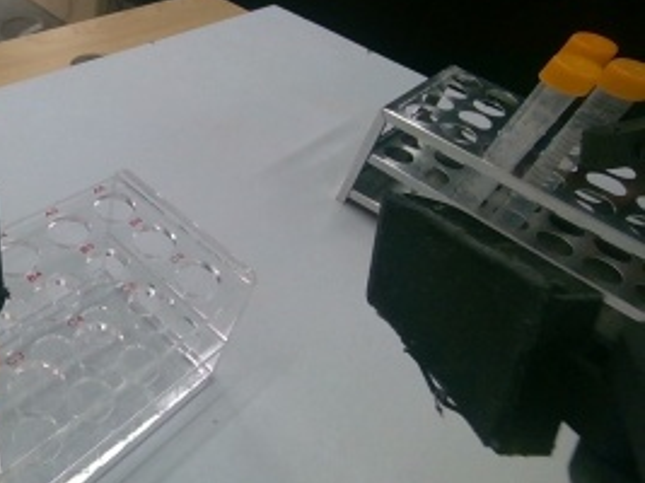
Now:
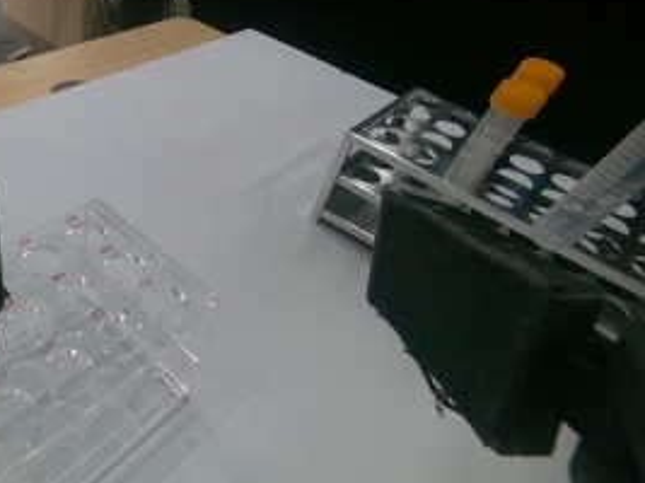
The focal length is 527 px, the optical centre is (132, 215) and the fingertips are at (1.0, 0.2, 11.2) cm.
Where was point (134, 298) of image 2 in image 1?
[161, 273]
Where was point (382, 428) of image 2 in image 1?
[412, 413]
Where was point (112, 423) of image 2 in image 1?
[138, 401]
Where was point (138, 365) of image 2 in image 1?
[168, 343]
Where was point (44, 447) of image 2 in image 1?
[72, 424]
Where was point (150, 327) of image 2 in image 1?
[181, 303]
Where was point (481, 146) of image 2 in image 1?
[525, 125]
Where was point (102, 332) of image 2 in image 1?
[130, 307]
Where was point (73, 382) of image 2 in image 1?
[102, 357]
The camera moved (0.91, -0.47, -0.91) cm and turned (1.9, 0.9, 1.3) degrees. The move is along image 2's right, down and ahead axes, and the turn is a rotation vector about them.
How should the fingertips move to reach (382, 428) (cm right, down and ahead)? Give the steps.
In image 1: (412, 413)
Lens distortion: small
Corrected for the turn = (412, 413) rotated by (-1.9, -0.9, -1.3) degrees = (410, 425)
Disparity in x = 410 - 382 = 28 px
Pixels from centre = 410 - 132 = 278 px
Depth = (focal length * move right - pixels from centre * move ahead) / disparity = (527 * 0.91 - 278 * (-0.91)) / 28 = (479.57 - (-252.98)) / 28 = 732.55 / 28 = 26.2 cm
Right of the camera: about 12.6 cm
Down from the camera: about 10.7 cm
Offset = (right, down, depth) - fingertips = (12.6, 10.7, 26.2) - (1.0, 0.2, 11.2) = (11.6, 10.5, 15.0) cm
Would closing now pinch that exact spot? no
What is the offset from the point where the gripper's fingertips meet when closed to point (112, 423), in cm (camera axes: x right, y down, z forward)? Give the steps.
In image 1: (138, 401)
Lens distortion: small
Corrected for the turn = (138, 401) rotated by (-1.9, -0.9, -1.3) degrees = (134, 421)
Disparity in x = 134 - 112 = 22 px
Pixels from centre = 134 - 132 = 2 px
Depth = (focal length * move right - pixels from centre * move ahead) / disparity = (527 * 0.91 - 2 * (-0.91)) / 22 = (479.57 - (-1.82)) / 22 = 481.39 / 22 = 21.9 cm
Right of the camera = (x - centre x) * depth / focal length = (112 - 132) * 21.9 / 527 = -0.8 cm
Down from the camera = (y - centre y) * depth / focal length = (423 - 215) * 21.9 / 527 = 8.6 cm
Offset = (right, down, depth) - fingertips = (-0.8, 8.6, 21.9) - (1.0, 0.2, 11.2) = (-1.8, 8.4, 10.7) cm
Would closing now pinch that exact spot? no
